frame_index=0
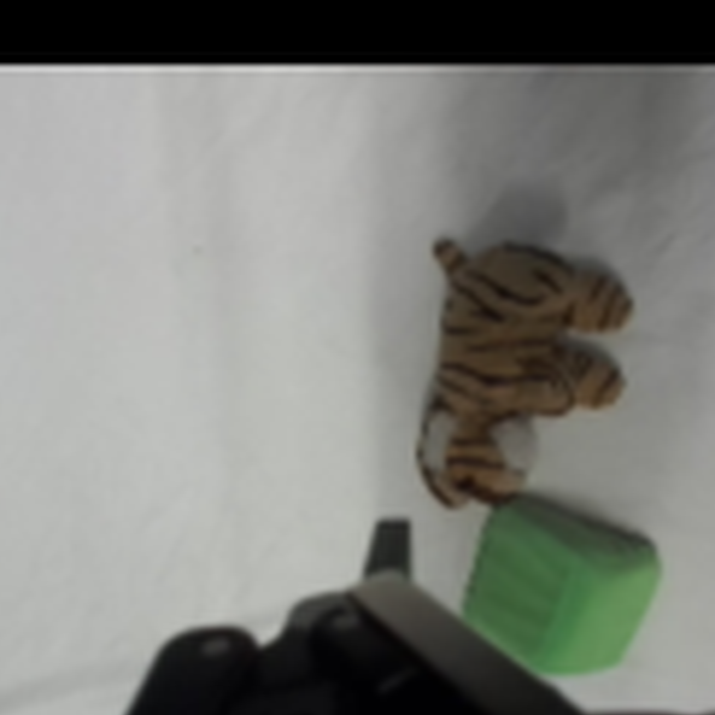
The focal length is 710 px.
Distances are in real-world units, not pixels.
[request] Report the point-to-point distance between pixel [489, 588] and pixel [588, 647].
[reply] 2.5 in.
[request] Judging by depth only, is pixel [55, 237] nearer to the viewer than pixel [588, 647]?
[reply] No.
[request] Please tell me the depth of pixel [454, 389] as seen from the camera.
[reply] 13.4 in.
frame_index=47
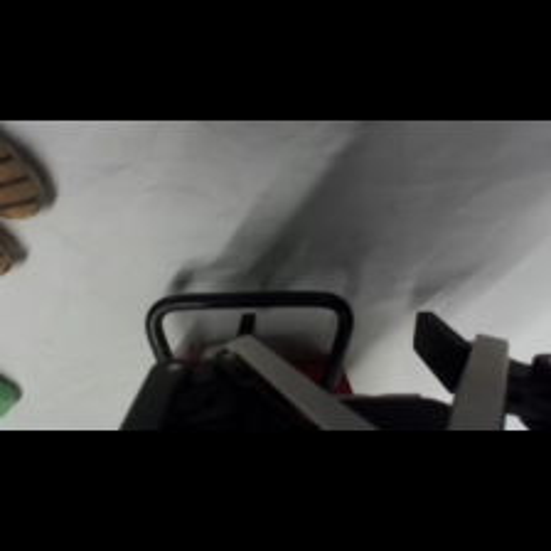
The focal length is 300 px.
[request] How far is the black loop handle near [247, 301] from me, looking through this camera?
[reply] 5.7 in.
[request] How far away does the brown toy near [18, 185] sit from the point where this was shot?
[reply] 5.0 in.
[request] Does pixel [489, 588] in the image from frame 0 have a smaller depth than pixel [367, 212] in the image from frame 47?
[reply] No.
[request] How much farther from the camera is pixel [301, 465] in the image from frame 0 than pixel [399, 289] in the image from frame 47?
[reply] 9.5 in.
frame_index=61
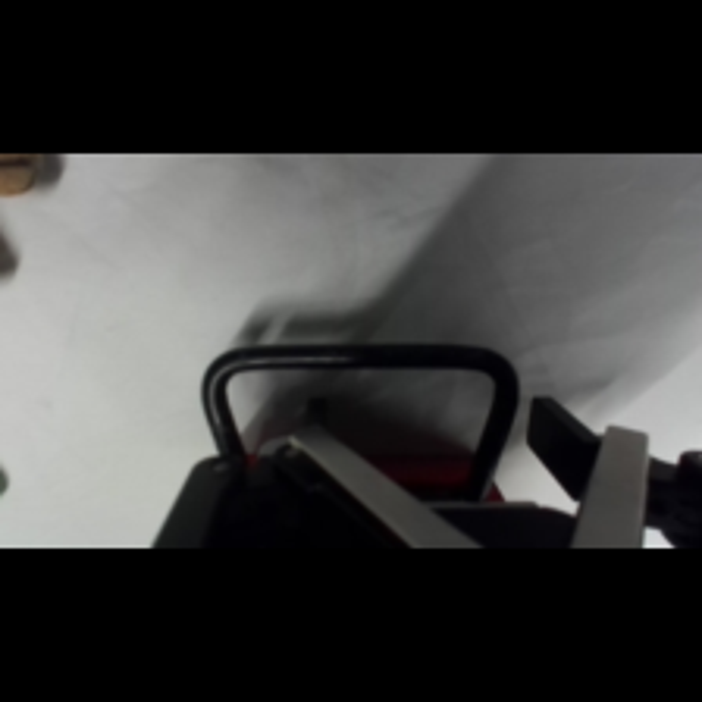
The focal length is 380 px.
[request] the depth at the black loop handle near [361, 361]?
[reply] 4.7 in.
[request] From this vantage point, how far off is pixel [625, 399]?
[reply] 6.4 in.
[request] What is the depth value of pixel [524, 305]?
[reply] 5.6 in.
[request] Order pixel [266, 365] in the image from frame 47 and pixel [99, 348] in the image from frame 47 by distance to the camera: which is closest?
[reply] Pixel [266, 365] in the image from frame 47.
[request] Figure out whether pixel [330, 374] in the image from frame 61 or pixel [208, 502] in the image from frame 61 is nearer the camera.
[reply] Pixel [208, 502] in the image from frame 61.
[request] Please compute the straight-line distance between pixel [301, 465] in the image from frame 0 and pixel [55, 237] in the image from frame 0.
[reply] 7.1 in.
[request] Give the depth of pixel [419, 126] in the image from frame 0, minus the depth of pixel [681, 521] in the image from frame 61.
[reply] 10.7 in.
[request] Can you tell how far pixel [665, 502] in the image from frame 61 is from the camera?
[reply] 4.0 in.
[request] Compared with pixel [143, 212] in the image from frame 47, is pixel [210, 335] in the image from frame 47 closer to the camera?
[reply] No.
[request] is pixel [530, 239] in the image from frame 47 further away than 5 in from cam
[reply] Yes.
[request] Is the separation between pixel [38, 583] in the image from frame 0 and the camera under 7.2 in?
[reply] No.
